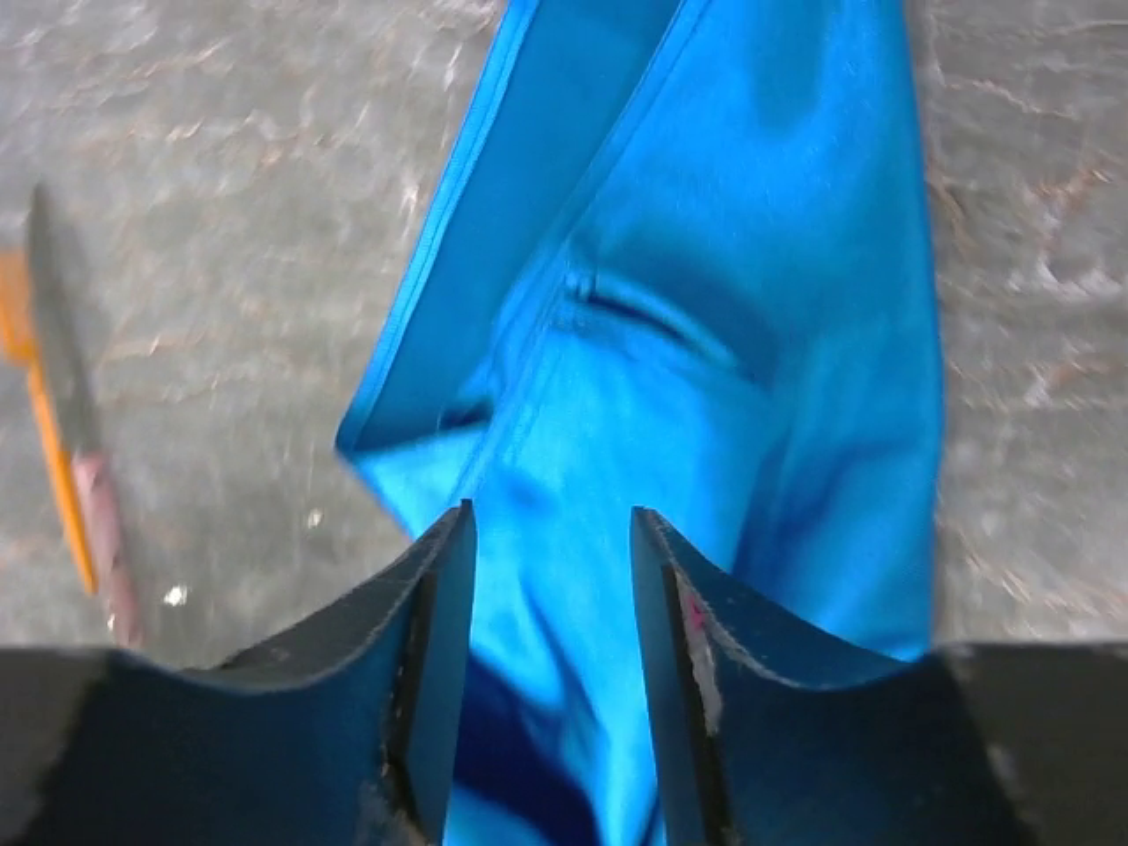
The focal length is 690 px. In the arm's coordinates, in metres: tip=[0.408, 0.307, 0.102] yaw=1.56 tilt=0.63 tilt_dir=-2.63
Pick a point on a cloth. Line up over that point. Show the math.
Cloth: pixel (663, 307)
Spot straight below the gripper: (638, 413)
Error right in the image ≈ 0.006 m
Error up in the image ≈ 0.033 m
Image right, in the arm's axes = (cos(yaw), sin(yaw)) = (cos(1.56), sin(1.56)) = (0.011, 1.000)
Image up, in the arm's axes = (-sin(yaw), cos(yaw)) = (-1.000, 0.011)
Move = error right × image right + error up × image up = 0.006 × (0.011, 1.000) + 0.033 × (-1.000, 0.011) = (-0.033, 0.006) m
Goal = tip + move = (0.408, 0.307) + (-0.033, 0.006) = (0.375, 0.313) m
Distance to move = √((-0.033)² + 0.006²) = 0.034 m
Already lined up (within 0.02 m)? 0.034 ≥ 0.02, so no
